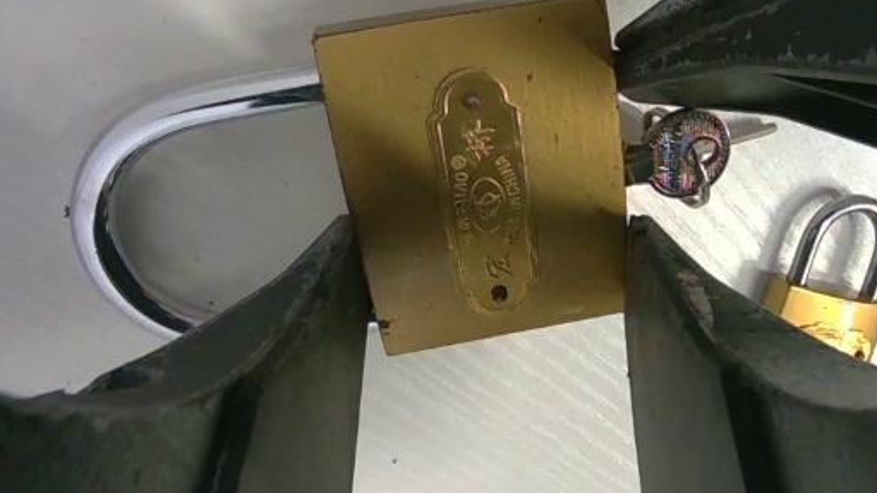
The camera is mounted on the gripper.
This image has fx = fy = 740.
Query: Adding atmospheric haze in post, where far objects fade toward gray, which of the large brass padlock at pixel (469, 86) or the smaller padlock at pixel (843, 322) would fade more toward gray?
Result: The smaller padlock.
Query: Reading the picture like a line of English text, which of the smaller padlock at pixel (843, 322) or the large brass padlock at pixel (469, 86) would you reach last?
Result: The smaller padlock.
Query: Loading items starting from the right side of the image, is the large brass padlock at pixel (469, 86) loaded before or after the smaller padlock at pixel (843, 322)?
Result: After.
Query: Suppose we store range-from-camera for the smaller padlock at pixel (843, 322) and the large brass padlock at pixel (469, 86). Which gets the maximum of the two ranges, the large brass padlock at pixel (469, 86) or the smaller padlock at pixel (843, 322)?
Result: The smaller padlock.
